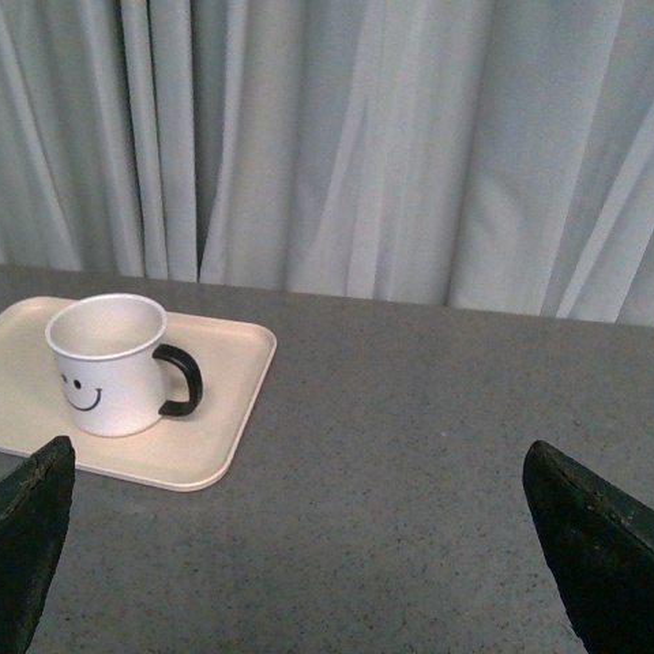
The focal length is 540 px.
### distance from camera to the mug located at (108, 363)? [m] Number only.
0.383

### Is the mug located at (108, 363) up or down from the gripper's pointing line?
down

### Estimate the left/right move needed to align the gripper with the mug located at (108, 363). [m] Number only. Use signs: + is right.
-0.113

